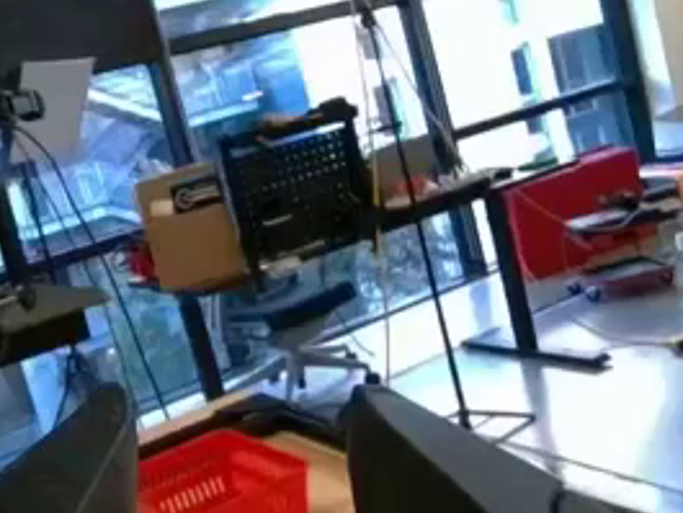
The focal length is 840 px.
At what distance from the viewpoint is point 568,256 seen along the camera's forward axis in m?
4.337

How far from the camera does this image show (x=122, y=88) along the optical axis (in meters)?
3.855

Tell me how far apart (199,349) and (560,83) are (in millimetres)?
3313

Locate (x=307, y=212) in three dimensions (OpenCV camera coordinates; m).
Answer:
(-0.112, -0.135, 2.626)

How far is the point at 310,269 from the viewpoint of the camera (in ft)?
12.444

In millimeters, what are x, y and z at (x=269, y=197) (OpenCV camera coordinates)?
(-226, -180, 2556)

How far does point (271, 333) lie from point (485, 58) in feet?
7.434

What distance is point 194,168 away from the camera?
8.363 feet

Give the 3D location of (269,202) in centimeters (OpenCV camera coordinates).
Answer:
(-22.6, -16.4, 255.7)

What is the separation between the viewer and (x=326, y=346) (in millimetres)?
3960

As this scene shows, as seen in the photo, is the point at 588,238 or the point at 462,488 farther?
the point at 588,238

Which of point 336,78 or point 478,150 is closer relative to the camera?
point 336,78

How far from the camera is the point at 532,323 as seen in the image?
371.9 centimetres

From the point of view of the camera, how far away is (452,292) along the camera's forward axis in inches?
182.27

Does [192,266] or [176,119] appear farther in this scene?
[176,119]

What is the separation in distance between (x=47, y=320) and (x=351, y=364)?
2728 mm

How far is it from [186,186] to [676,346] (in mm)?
2003

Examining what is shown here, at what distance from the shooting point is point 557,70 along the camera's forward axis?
5320 mm

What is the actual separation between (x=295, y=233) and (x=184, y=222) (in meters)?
0.344

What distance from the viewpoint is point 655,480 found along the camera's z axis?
247.3cm

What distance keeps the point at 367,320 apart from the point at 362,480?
13.058 feet

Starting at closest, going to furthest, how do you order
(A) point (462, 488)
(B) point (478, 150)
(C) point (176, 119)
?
(A) point (462, 488)
(C) point (176, 119)
(B) point (478, 150)

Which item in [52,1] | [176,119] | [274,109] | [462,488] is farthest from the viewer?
[274,109]
